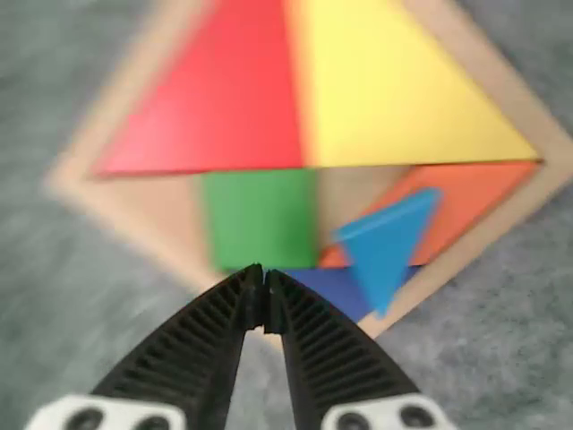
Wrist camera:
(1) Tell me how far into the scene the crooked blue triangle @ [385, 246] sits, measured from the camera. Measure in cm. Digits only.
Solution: 14.6
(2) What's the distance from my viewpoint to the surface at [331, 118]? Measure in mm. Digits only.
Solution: 138
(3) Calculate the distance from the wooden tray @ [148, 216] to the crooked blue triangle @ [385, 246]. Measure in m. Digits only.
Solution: 0.088
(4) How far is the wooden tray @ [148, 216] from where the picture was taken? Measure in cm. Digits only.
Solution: 15.2
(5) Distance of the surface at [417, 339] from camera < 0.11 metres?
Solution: no
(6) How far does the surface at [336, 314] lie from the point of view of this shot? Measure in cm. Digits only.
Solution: 10.5
